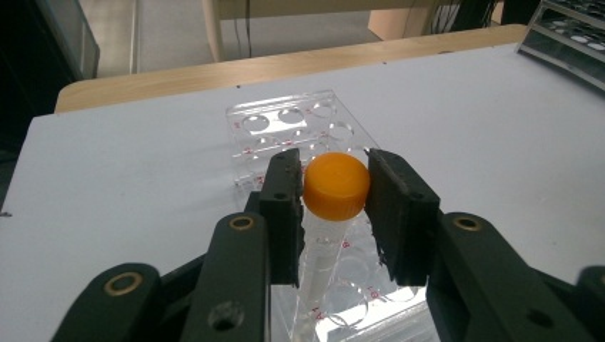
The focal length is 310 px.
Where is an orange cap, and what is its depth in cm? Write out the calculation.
Location: (337, 175)
Edges: (336, 153), (336, 220)
Size in the image = 220 − 153 = 67 px
Real size ≈ 2.0 cm
Distance from the camera = focal length × real size ÷ size in the image = 310 × 2.0 ÷ 67 = 9.3 cm
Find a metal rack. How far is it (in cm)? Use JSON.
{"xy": [564, 40], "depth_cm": 40.3}
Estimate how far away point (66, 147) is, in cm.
27.1
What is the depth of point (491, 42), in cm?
53.2
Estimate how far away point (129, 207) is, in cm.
23.1
